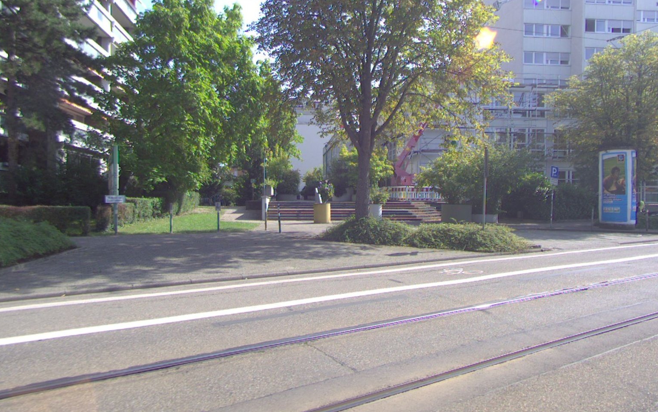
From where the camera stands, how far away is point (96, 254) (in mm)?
9538

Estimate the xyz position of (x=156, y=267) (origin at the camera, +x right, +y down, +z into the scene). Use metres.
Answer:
(-3.46, 1.18, 8.41)

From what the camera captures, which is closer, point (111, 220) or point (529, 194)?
point (111, 220)

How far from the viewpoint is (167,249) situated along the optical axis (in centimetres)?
1044

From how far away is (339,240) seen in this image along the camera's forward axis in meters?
12.9

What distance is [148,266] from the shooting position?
8554mm

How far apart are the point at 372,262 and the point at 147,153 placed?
1400 cm

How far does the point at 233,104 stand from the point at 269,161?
10.2 metres

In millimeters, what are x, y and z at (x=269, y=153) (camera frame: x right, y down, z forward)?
(-4613, -3932, 32613)

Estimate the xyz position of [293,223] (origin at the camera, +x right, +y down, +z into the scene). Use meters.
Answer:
(-1.53, 0.73, 18.23)

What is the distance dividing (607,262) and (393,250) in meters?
4.87

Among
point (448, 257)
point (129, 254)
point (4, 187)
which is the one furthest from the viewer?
point (4, 187)

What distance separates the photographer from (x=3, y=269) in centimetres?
779

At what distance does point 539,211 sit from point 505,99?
15.1 m

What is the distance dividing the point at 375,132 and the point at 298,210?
1127 cm

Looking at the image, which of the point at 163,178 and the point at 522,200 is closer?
the point at 163,178

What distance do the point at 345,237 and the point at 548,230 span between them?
10413mm

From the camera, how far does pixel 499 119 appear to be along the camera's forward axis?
39.2 meters

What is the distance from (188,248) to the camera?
35.7 feet

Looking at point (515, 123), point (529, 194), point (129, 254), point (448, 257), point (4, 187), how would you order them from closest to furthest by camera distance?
point (129, 254)
point (448, 257)
point (4, 187)
point (529, 194)
point (515, 123)

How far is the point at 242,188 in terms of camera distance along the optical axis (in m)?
37.1

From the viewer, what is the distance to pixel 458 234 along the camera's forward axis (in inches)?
514

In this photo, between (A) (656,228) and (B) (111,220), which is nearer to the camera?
(B) (111,220)
